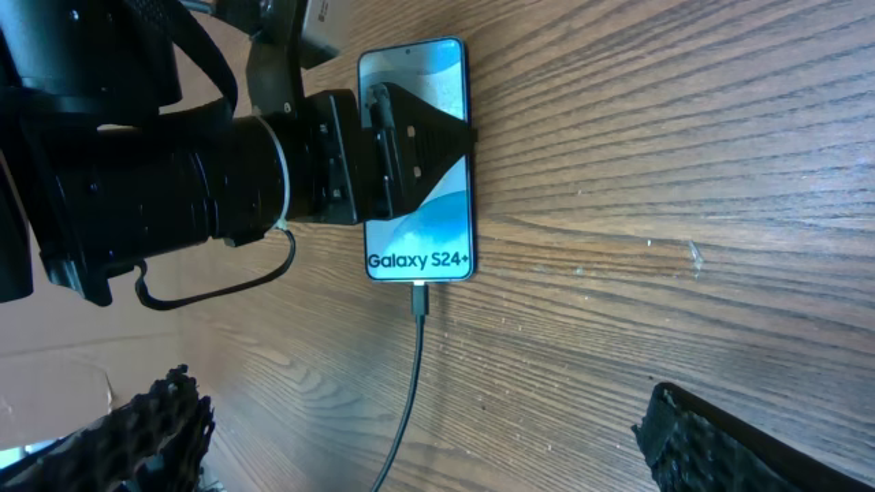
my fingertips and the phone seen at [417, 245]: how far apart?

8in

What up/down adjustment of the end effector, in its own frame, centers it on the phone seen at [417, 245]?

down by 2in

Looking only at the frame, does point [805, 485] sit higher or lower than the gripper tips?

lower

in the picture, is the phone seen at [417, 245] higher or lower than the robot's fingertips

higher

